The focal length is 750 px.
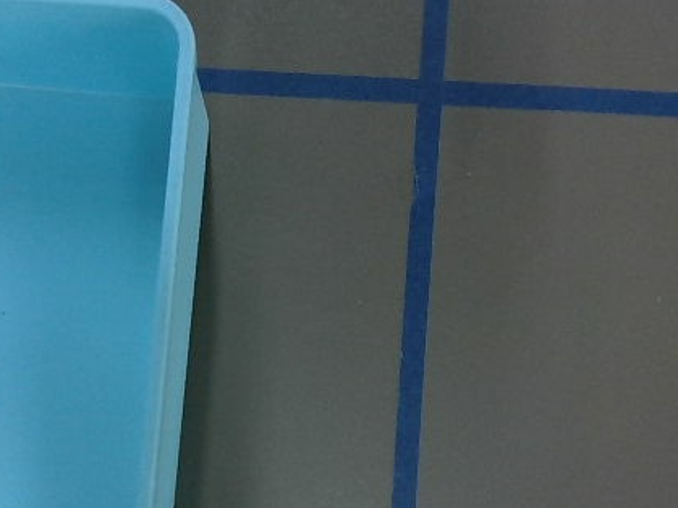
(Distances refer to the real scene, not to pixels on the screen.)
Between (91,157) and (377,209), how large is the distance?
12.3 cm

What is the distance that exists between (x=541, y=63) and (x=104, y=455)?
24.7 cm

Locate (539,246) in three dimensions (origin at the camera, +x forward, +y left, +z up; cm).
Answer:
(32.1, -8.4, 0.3)

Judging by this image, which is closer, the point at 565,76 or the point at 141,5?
the point at 141,5

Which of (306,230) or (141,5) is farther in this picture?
(306,230)

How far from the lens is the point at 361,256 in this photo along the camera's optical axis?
31.7 cm

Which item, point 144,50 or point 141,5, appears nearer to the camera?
point 141,5

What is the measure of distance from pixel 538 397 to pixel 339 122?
0.143 meters

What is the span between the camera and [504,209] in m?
0.320

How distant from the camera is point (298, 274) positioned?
12.44 inches

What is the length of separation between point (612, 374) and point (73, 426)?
228 mm

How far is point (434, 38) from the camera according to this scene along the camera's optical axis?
12.51 inches

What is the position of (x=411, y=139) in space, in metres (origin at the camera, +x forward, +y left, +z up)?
(0.318, -0.030, 0.048)

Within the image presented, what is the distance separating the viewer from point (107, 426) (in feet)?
1.017

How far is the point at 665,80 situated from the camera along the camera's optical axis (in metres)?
0.322

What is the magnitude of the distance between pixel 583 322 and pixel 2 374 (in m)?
0.246

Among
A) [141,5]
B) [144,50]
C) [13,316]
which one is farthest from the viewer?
[13,316]

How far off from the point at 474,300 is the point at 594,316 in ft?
0.166

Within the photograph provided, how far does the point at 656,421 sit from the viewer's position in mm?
324

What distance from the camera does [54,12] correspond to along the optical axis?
0.218 meters

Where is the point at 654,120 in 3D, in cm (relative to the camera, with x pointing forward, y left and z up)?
(32.2, -13.2, 5.6)

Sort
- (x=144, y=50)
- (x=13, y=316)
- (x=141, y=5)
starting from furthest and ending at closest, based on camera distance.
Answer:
(x=13, y=316) > (x=144, y=50) > (x=141, y=5)

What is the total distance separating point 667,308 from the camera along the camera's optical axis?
32.3 centimetres
